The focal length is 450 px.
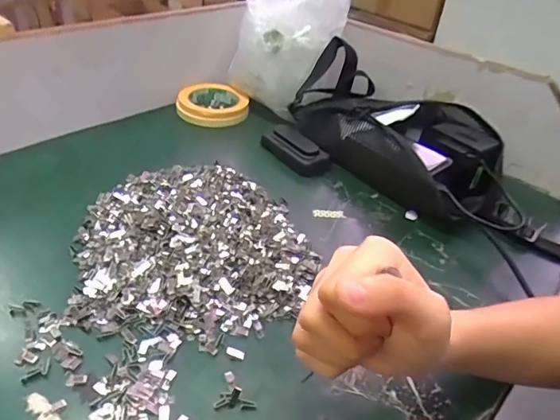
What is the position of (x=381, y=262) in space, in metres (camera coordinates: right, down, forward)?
(0.051, 0.026, 0.225)

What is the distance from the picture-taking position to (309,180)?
56.6 cm

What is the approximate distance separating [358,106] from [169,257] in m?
0.33

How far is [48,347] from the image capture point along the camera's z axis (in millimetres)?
344

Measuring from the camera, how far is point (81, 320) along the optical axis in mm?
366

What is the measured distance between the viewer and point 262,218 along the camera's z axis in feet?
1.54

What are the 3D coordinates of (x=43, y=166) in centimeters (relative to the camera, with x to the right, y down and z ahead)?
(-28.4, -5.2, 53.7)

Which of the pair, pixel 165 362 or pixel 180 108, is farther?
pixel 180 108

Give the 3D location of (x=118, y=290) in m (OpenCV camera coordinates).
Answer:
(-0.138, 0.069, 0.385)

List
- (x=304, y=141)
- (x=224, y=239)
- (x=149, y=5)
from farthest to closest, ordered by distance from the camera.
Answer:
(x=149, y=5) → (x=304, y=141) → (x=224, y=239)

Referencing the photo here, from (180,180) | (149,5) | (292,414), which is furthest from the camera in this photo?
(149,5)

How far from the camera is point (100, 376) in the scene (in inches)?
12.91

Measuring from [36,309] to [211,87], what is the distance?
0.46 m

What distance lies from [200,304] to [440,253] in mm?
256

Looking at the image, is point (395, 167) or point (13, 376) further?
point (395, 167)

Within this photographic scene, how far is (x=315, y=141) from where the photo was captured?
1.946 ft

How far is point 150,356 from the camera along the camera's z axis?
345 millimetres

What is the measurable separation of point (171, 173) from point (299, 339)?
0.35m

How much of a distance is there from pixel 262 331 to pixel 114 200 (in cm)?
22.7

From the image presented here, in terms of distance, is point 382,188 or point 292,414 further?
point 382,188

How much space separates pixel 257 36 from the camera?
2.088 feet

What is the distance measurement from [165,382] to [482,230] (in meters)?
0.35

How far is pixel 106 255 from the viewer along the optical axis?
413 mm
